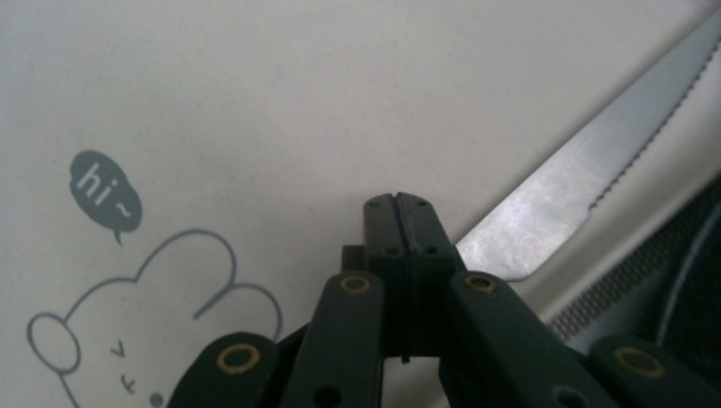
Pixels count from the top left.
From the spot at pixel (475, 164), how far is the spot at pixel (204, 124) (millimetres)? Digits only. 87
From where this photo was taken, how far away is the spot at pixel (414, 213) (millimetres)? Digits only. 88
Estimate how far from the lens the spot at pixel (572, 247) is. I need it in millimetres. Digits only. 107
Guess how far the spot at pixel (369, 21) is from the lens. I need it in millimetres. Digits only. 117
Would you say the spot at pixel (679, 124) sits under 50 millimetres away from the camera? no
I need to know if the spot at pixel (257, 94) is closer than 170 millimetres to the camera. yes
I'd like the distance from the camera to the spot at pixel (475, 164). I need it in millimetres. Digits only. 112
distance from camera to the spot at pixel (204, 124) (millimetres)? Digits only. 120
